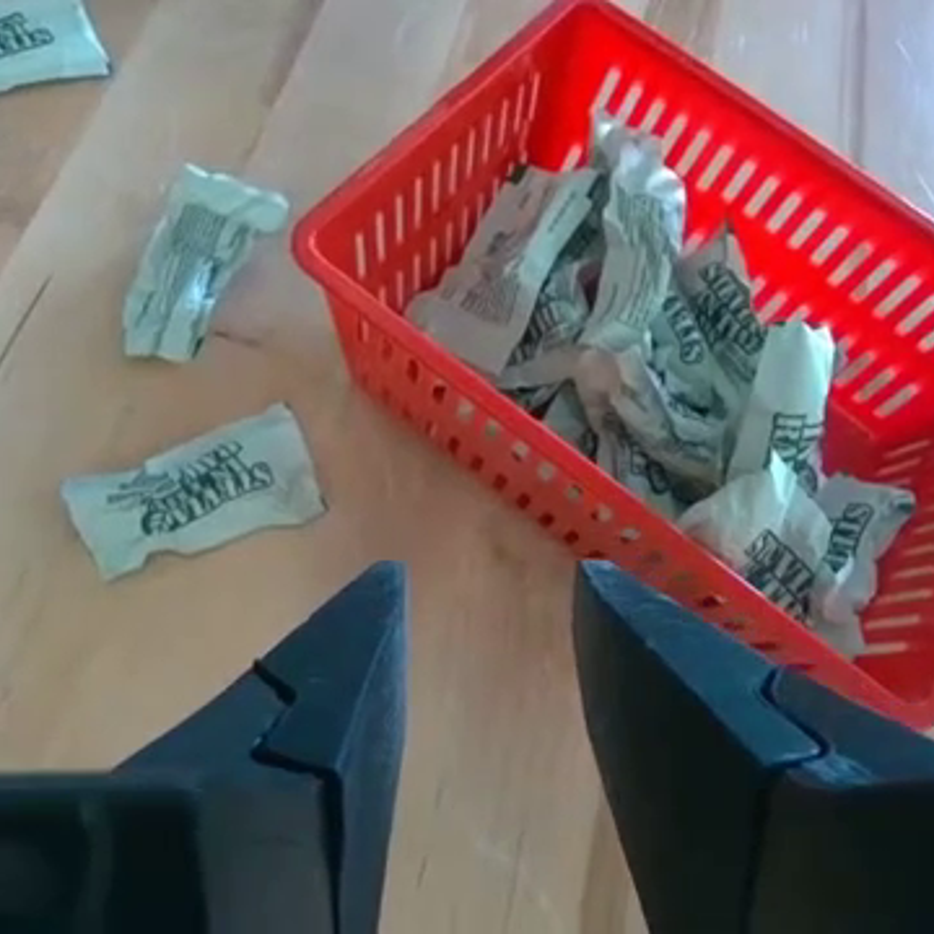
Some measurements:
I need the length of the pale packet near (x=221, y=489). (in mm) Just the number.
54
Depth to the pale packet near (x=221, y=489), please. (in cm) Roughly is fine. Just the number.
19
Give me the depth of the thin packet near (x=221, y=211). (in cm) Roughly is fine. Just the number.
22
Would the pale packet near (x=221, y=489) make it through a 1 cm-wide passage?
No
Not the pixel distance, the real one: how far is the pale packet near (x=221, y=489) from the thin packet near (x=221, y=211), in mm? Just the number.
75
